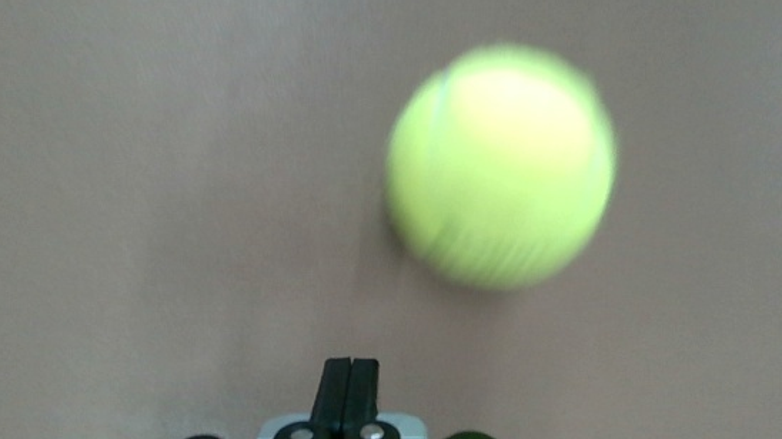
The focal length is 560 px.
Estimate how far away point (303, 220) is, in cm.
19.2
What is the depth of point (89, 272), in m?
0.180
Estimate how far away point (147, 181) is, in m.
0.182
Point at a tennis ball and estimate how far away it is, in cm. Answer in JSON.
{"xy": [501, 163], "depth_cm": 15.9}
